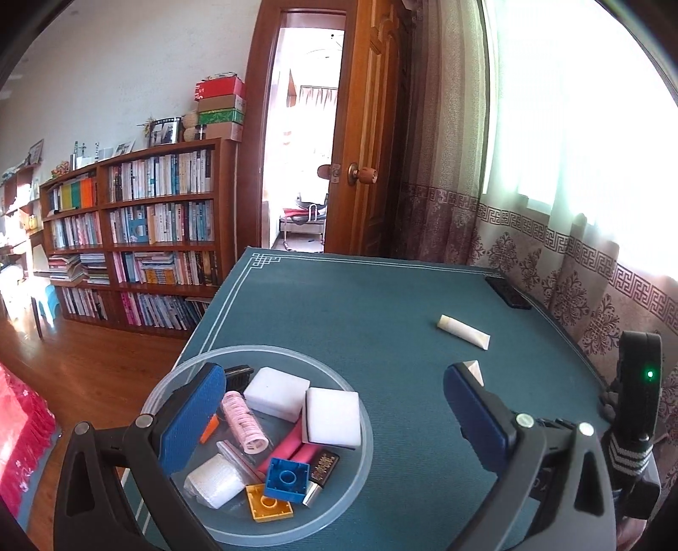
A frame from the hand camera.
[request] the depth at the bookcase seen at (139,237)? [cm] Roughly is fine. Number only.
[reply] 112
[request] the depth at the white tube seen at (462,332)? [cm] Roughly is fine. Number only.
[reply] 40
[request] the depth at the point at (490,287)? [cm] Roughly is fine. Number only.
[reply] 61
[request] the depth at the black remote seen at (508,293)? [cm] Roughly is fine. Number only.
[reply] 57
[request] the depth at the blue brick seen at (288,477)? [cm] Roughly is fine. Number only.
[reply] 16
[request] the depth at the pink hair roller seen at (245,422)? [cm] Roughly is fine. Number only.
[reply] 21
